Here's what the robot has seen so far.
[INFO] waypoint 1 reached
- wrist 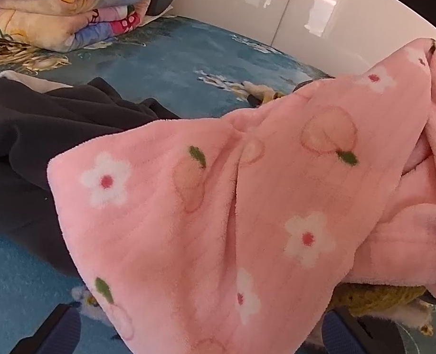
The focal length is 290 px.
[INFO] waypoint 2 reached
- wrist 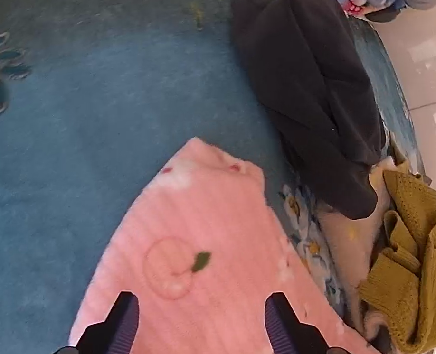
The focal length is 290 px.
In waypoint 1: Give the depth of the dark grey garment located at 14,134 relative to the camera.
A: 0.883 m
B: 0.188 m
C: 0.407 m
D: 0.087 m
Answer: B
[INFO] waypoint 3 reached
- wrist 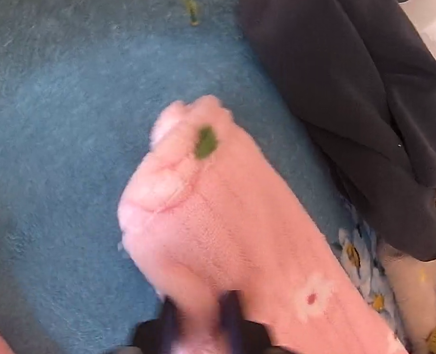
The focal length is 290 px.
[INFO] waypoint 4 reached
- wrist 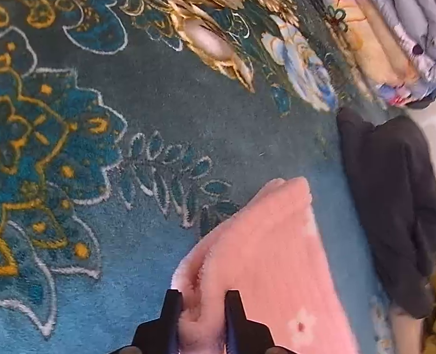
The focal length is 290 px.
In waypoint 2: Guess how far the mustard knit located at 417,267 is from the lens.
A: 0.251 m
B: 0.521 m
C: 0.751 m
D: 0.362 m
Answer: D
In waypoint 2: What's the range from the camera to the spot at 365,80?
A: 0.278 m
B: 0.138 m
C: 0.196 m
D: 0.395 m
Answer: A
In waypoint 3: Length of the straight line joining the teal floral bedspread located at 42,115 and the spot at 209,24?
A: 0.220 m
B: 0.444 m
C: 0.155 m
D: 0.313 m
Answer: C
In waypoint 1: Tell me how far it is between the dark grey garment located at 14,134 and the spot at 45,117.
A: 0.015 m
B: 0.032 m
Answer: B
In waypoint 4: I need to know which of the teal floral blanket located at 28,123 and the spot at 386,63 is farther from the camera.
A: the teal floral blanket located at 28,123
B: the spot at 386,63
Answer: B
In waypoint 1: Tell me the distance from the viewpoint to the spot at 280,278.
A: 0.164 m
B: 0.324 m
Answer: A
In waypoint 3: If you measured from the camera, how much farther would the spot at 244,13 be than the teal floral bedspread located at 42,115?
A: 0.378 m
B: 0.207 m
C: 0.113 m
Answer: C
